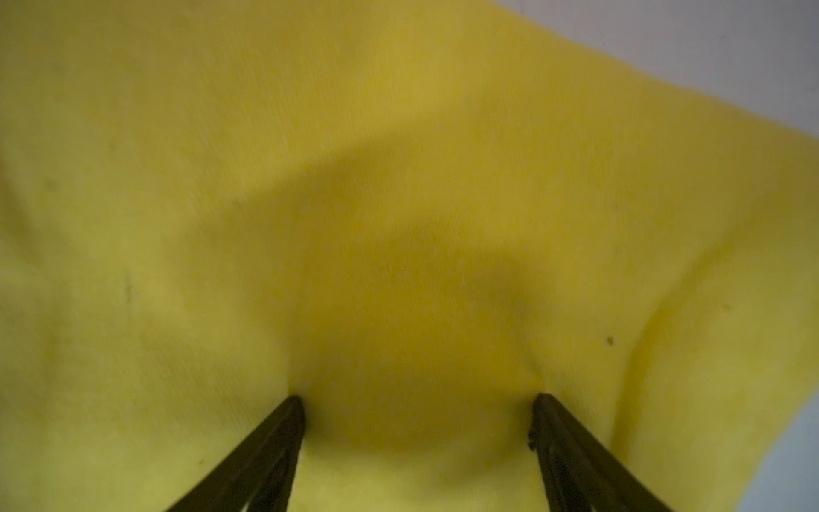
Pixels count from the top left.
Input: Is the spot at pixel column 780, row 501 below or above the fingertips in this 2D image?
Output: The spot at pixel column 780, row 501 appears below the fingertips in the 2D image.
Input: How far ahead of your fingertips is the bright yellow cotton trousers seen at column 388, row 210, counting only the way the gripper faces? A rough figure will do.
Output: The approach-axis offset between the TCP and the bright yellow cotton trousers seen at column 388, row 210 is 3 cm.
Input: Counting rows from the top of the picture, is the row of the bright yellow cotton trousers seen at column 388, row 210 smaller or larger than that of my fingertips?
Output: The row number is smaller for the bright yellow cotton trousers seen at column 388, row 210.
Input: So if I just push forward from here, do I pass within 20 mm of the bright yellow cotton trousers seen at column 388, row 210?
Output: no
